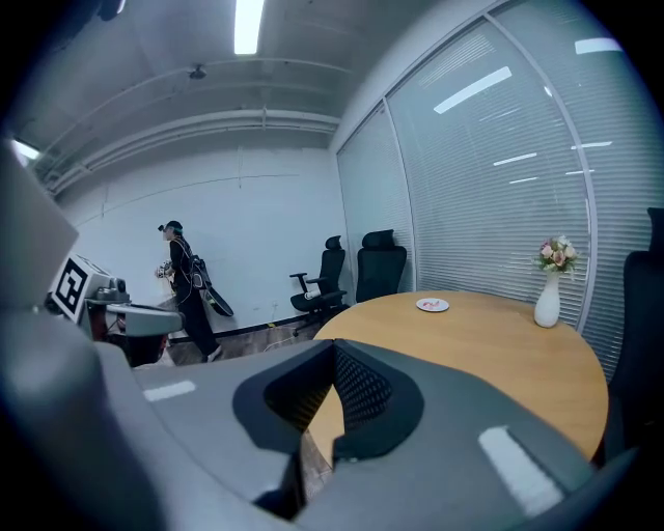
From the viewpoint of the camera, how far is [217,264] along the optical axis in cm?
180.0

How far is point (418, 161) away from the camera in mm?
931

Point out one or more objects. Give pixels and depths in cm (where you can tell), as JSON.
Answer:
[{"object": "person", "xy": [186, 286]}, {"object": "plate", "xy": [432, 305], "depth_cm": 65.9}]

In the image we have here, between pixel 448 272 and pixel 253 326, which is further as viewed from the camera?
pixel 253 326

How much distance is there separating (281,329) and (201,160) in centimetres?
267.1

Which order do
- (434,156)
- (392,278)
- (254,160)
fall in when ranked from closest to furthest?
(434,156) → (392,278) → (254,160)

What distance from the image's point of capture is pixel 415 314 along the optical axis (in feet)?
2.056

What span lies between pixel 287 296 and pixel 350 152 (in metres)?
2.071

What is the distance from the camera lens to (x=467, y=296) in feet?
2.272

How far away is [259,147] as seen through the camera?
72.10 inches

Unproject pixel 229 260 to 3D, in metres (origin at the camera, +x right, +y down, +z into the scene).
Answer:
(-1.379, -0.029, 1.855)

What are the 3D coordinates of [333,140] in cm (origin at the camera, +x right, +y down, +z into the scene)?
(-0.2, -181.5, 196.7)

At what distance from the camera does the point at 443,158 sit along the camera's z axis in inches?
29.74

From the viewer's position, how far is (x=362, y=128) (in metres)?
1.369

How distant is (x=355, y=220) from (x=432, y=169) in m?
1.117

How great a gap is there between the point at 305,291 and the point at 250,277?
2.560 ft

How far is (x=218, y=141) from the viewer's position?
5.277 ft

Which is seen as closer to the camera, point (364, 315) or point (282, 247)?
point (364, 315)
